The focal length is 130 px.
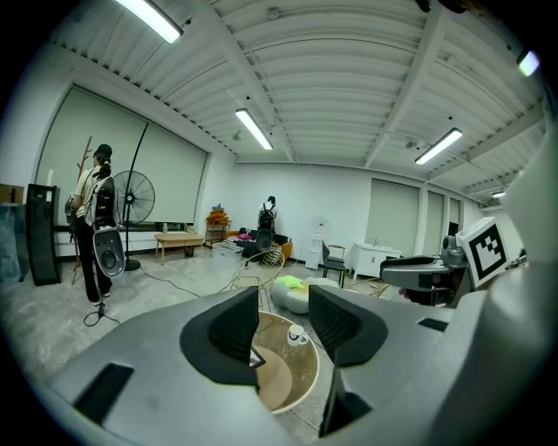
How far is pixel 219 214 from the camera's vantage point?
3.25 metres

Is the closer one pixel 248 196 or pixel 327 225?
pixel 327 225

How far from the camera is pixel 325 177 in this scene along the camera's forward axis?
311.3 centimetres

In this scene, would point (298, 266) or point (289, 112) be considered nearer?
point (289, 112)

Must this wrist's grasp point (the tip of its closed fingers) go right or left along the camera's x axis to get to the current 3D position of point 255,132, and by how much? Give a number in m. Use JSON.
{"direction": "left", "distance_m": 0.448}

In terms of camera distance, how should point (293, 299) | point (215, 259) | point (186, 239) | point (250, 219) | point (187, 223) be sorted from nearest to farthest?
point (293, 299), point (186, 239), point (215, 259), point (187, 223), point (250, 219)

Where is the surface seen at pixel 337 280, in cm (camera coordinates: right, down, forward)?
(111.5, 109.8, 239.2)

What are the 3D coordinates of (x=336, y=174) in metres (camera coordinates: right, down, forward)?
(1.361, -1.250, 3.043)

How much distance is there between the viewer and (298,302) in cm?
116.7

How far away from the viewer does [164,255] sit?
2003 millimetres

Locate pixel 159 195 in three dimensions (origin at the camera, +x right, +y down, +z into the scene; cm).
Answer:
(-243.9, -58.4, 205.6)

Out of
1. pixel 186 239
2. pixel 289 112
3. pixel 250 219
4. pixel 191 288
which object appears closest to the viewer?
pixel 191 288

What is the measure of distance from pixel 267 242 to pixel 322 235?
1263mm

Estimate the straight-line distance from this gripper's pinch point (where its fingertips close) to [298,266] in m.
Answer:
3.10

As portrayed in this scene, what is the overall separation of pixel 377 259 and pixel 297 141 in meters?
3.02

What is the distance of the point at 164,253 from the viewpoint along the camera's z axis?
211.1 cm

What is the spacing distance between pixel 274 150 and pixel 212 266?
10.005 feet

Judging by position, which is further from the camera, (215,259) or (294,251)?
(294,251)

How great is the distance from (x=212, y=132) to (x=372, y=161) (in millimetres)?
3825

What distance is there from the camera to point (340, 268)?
1975mm

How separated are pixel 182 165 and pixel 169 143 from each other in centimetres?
55.2

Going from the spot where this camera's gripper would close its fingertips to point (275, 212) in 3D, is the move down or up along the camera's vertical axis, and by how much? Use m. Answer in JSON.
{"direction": "up", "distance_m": 0.302}

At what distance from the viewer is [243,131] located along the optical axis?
240.7cm

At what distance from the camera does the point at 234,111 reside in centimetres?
180.0

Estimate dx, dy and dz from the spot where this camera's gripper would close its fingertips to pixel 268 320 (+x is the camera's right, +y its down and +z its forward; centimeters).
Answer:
(-9.0, 53.7, 60.2)

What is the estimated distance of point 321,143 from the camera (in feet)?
8.14

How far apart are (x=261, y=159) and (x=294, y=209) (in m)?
1.70
